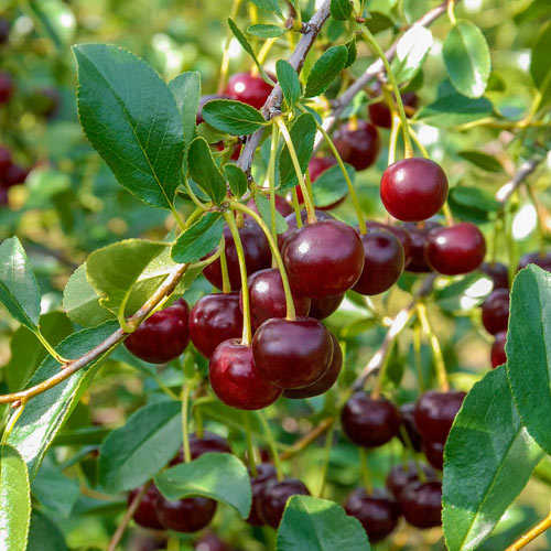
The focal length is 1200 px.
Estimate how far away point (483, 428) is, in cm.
31.9
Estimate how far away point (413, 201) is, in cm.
33.5
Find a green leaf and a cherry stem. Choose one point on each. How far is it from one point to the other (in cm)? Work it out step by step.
Green leaf: at (131, 121), depth ≈ 31.2 cm
Cherry stem: at (244, 278), depth ≈ 30.4 cm
Offset in the image plane ≈ 5.0 cm
Depth offset = 31.2 − 30.4 = 0.8 cm
Total distance = √(offset in the image plane² + depth offset²) = √(5.0² + 0.8²) = 5.1 cm
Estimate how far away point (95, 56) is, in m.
0.309
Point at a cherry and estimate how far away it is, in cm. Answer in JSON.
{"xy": [323, 258], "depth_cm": 29.5}
